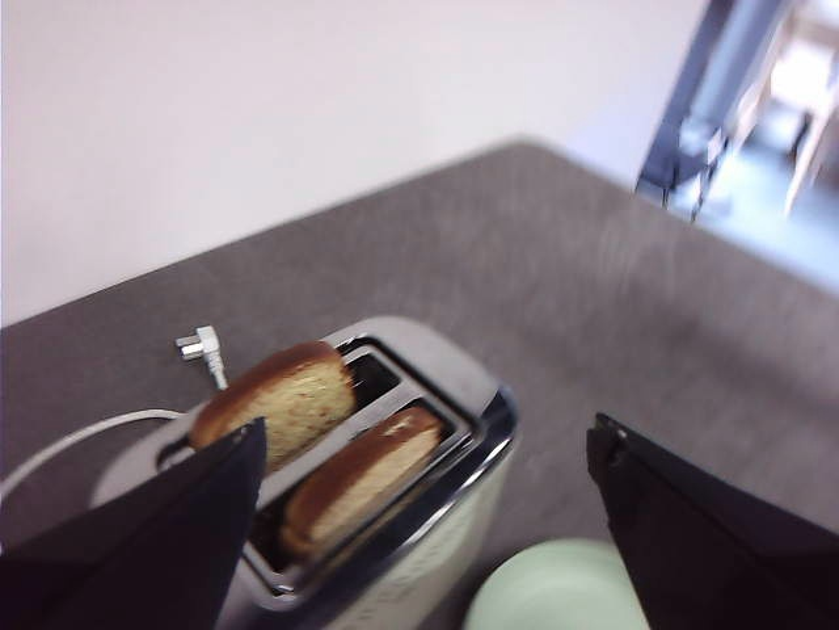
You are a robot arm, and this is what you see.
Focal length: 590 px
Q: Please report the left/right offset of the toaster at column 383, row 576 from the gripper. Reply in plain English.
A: For the fingers to line up with the toaster at column 383, row 576, the hand should shift 2.4 cm to the left.
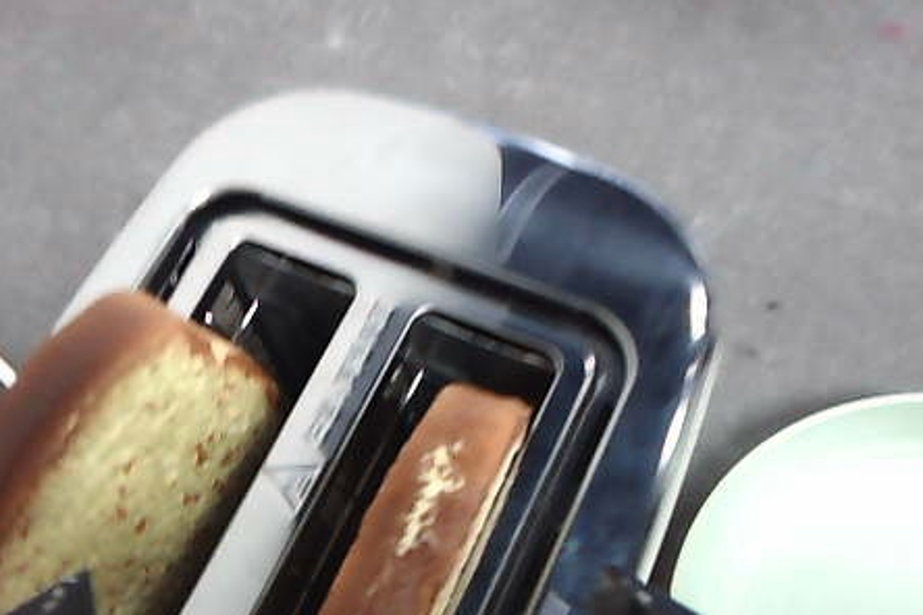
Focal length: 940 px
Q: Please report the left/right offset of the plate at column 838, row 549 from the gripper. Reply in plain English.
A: For the fingers to line up with the plate at column 838, row 549, the hand should shift 18.6 cm to the right.
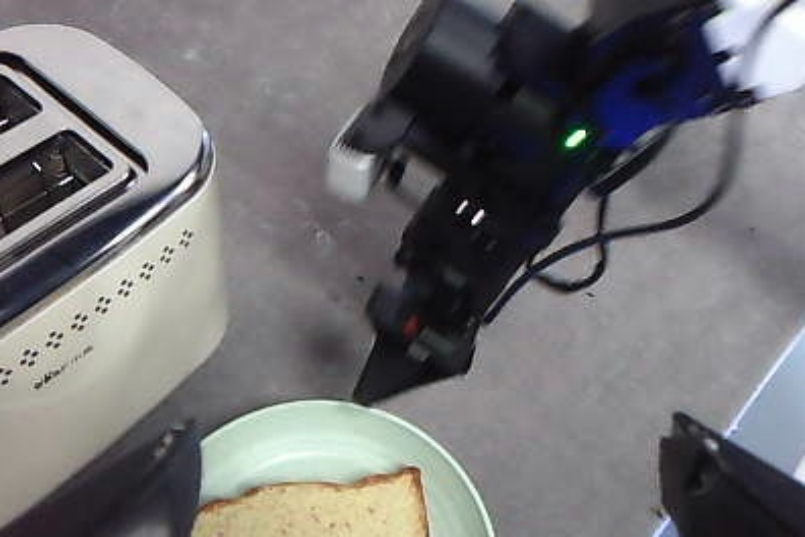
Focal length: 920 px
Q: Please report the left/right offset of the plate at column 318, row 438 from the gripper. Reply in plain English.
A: For the fingers to line up with the plate at column 318, row 438, the hand should shift 7.0 cm to the left.
